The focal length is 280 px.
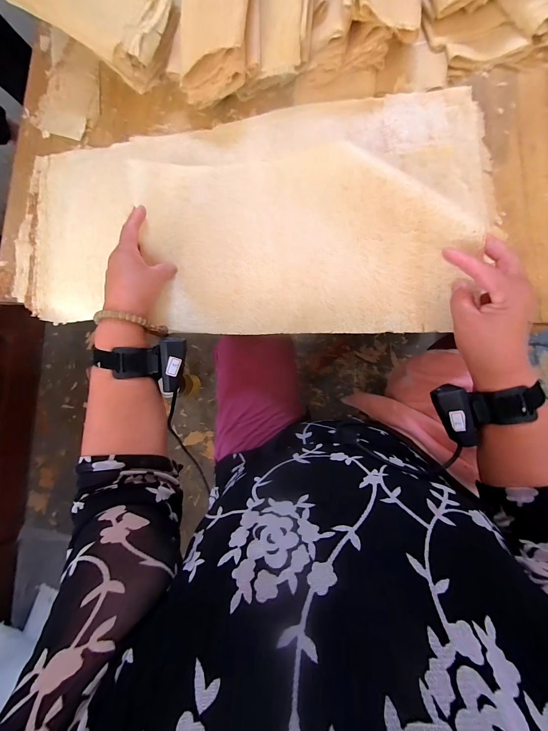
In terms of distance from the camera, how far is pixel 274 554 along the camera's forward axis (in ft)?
0.716

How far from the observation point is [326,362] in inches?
33.58

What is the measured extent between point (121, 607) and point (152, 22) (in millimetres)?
714

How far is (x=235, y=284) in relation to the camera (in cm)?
40.8

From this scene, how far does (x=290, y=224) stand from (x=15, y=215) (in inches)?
19.48

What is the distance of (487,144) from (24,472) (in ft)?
4.784

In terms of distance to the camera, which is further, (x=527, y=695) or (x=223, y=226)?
(x=223, y=226)

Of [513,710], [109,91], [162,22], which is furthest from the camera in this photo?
[109,91]

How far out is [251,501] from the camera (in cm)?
27.4

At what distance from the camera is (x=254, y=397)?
1.585 feet

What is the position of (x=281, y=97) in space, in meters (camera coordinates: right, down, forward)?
(0.013, -0.440, 0.467)

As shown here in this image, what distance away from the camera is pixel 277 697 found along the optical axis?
0.148 m

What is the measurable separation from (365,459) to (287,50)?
22.09 inches

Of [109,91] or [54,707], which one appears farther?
[109,91]

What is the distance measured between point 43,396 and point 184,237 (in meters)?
0.964

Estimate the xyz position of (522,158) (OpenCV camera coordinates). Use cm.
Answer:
(34.7, -29.0, 39.8)

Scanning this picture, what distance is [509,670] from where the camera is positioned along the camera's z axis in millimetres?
155

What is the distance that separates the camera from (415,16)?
0.382 metres

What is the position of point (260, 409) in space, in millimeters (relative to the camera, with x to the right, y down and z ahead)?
(-22, 73, 477)

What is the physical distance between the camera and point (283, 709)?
0.474 feet

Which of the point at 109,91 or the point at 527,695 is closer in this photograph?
the point at 527,695

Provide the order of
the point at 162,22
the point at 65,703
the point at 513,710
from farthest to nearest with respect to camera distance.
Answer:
the point at 162,22 → the point at 65,703 → the point at 513,710

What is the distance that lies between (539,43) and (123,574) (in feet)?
2.693
